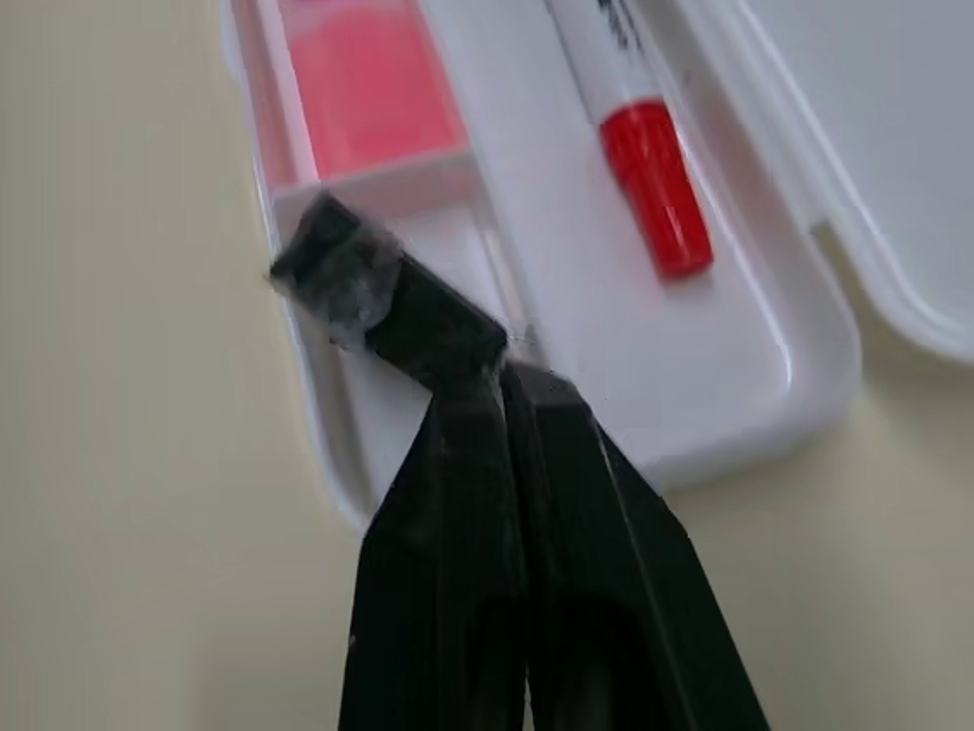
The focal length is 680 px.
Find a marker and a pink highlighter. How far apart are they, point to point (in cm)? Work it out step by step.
Marker: pixel (621, 93), depth ≈ 12.6 cm
Pink highlighter: pixel (364, 92), depth ≈ 12.5 cm
Offset across the image ≈ 4.8 cm
Depth offset = 12.6 - 12.5 = 0.1 cm
Straight-line distance = √(offset across the image² + depth offset²) = √(4.8² + 0.1²) = 4.8 cm
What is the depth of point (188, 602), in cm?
10.7
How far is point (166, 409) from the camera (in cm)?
11.9
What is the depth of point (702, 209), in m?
0.126
